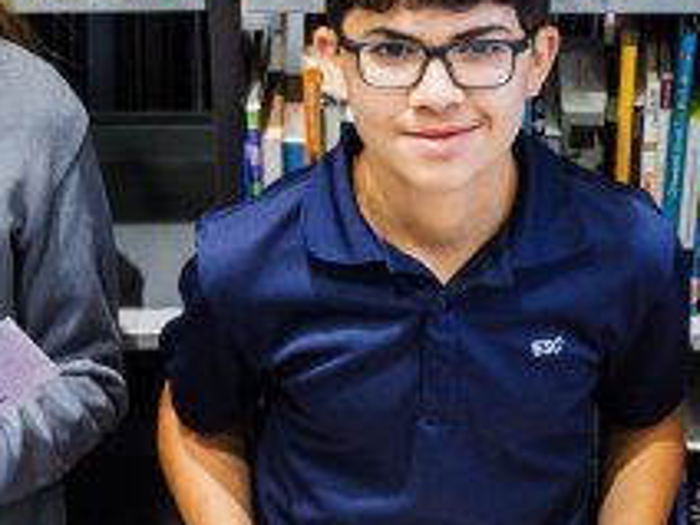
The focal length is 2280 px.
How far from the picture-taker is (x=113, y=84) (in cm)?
290

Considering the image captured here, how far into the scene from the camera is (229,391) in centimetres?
220

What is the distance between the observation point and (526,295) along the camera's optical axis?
2102 millimetres

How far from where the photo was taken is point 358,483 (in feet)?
7.15

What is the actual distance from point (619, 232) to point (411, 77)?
28cm

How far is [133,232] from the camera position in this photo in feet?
9.20

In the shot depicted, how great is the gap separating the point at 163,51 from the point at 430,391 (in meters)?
0.91

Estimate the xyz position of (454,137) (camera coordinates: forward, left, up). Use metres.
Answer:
(1.99, -0.09, 0.11)

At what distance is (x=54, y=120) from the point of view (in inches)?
91.1

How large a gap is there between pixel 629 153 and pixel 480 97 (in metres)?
0.60

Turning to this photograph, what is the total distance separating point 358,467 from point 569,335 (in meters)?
0.24

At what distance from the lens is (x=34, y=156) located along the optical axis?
7.50ft

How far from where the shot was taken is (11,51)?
2.34 m

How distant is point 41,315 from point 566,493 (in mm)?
564

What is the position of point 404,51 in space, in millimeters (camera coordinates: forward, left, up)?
(1973, -47, 182)

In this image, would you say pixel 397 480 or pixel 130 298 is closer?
pixel 397 480

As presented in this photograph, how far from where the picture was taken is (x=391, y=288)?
6.90ft

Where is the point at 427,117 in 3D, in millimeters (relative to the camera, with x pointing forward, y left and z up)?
(1977, -67, 126)

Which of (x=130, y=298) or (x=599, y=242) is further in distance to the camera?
(x=130, y=298)

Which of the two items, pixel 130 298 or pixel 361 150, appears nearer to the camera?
pixel 361 150

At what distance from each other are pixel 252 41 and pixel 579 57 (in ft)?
1.24
